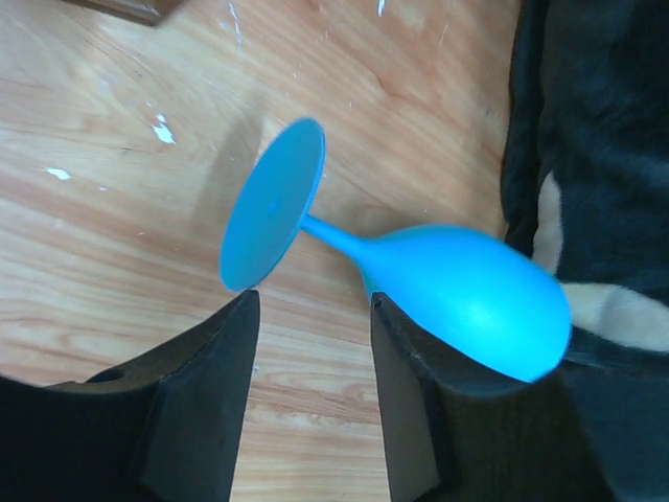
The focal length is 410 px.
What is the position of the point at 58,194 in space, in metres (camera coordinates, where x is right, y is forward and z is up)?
(-0.108, 0.158, 0.021)

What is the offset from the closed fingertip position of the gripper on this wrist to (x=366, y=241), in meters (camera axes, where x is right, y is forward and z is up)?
(0.022, 0.039, 0.023)

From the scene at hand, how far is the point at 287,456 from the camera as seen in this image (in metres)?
0.231

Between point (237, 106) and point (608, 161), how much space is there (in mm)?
186

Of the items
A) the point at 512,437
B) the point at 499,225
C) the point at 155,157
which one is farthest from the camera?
the point at 499,225

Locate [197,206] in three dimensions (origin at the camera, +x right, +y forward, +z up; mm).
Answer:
(-62, 187, 19)

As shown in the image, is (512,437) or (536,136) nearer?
(512,437)

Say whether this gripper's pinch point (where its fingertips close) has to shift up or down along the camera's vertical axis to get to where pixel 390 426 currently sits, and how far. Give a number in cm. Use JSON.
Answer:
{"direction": "down", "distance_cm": 2.6}

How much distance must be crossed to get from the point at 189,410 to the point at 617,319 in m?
0.221

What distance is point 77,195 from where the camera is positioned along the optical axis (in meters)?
0.162

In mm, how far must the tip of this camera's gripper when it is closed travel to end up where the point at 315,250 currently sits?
75

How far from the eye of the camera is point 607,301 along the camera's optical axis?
21.4 cm

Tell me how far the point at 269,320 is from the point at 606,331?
0.589ft

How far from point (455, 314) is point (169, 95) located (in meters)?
0.158

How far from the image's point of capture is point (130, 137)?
0.169 metres

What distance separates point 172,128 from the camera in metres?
0.177

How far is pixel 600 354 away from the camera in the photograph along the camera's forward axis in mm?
218

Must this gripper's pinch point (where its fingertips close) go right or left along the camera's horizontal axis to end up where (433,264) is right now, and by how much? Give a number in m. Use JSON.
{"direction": "right", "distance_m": 0.053}

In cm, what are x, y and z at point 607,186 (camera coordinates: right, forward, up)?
(14.1, 20.5, 3.1)

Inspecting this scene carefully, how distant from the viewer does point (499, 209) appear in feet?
0.978

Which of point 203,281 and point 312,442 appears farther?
point 312,442

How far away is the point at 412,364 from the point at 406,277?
0.105 m

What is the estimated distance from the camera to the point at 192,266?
0.189 meters

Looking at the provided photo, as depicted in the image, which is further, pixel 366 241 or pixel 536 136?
pixel 536 136

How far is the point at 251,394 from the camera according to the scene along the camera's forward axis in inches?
8.42

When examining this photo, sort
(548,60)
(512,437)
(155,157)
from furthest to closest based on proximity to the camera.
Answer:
(548,60)
(155,157)
(512,437)

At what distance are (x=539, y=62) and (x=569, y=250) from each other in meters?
0.129
